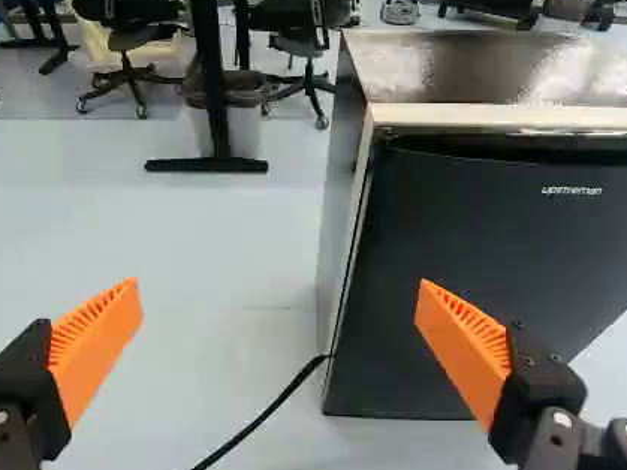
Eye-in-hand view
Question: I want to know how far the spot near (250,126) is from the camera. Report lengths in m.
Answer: 1.54

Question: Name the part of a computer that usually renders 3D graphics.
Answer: The graphics processor (GPU)

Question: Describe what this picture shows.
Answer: Two orange gripper fingers reach toward a dark mini fridge on a pale floor, with wheeled office chairs and desk legs in the background.

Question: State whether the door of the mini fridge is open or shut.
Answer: The mini fridge door looks shut.

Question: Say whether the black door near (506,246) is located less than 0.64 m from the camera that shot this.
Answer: Yes

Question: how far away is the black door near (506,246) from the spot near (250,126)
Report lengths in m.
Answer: 1.26

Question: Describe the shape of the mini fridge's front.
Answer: Flat and roughly rectangular

